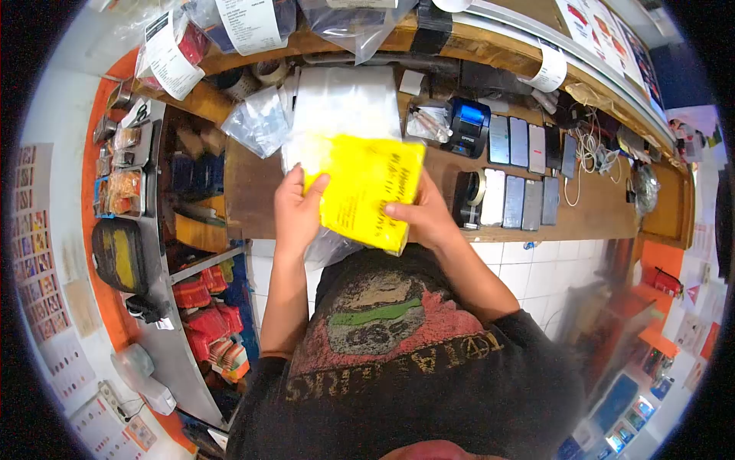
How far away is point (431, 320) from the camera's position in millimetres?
252

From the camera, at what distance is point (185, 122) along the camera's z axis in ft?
3.156

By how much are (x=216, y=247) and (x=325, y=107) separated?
1.149m

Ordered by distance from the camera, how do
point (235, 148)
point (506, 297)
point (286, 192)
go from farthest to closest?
1. point (235, 148)
2. point (506, 297)
3. point (286, 192)

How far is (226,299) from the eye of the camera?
1375 mm

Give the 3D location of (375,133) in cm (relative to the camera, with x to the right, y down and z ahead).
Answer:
(0.5, -24.1, 59.9)

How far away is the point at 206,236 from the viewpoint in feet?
3.864

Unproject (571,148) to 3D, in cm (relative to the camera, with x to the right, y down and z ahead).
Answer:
(72.9, -28.0, 60.8)

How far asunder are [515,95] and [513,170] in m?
0.259

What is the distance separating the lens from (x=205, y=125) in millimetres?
1026

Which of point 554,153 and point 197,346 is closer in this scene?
point 554,153

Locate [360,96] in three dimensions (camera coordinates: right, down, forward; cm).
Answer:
(-3.5, -34.5, 57.0)

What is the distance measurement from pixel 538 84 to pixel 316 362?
0.509 metres

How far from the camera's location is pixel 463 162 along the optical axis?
2.097 ft

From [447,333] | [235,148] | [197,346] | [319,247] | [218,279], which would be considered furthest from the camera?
[218,279]

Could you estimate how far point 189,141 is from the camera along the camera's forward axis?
3.302 feet

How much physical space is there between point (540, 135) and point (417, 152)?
637 mm

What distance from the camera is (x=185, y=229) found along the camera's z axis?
1.111 m

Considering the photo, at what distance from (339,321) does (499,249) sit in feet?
4.899

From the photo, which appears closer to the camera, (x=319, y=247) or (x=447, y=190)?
(x=319, y=247)

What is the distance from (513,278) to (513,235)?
3.836 feet

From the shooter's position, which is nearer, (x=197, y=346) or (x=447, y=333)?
(x=447, y=333)

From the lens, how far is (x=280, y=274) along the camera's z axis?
1.068 ft
